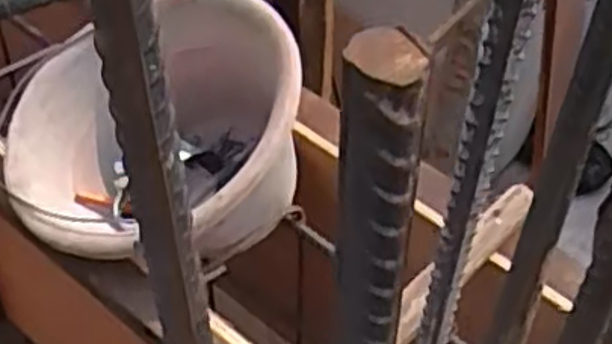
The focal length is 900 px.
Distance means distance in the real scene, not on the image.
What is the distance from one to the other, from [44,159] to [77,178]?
33 millimetres

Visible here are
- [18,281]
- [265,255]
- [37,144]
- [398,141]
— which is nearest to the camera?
[398,141]

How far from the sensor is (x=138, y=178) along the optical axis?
224 mm

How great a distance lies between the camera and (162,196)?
0.228 m

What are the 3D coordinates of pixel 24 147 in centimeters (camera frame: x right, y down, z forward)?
(-24.6, -2.2, 81.7)

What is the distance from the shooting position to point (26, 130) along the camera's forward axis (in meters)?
0.817

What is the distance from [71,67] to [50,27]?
22.7 cm

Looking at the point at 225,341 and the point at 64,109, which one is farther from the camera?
the point at 64,109

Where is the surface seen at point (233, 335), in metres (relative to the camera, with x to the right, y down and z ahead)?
(-0.059, 0.135, 0.752)

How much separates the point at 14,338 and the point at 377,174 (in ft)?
3.545

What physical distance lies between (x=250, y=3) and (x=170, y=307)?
0.562 m

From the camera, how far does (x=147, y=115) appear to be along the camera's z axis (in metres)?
0.206

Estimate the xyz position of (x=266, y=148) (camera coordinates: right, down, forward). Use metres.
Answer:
(-0.031, -0.019, 0.719)

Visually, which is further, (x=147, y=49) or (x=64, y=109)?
(x=64, y=109)

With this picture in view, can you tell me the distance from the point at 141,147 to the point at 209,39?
0.635m

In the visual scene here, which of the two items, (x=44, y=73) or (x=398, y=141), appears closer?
(x=398, y=141)

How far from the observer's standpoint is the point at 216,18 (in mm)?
810

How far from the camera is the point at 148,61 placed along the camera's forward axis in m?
0.196

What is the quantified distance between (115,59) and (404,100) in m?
0.082

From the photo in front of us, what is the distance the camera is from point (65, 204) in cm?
81.9

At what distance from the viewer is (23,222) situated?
0.778 metres

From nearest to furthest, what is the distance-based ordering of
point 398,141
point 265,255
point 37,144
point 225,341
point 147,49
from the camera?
point 398,141
point 147,49
point 225,341
point 37,144
point 265,255

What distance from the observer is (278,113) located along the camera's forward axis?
2.388 ft
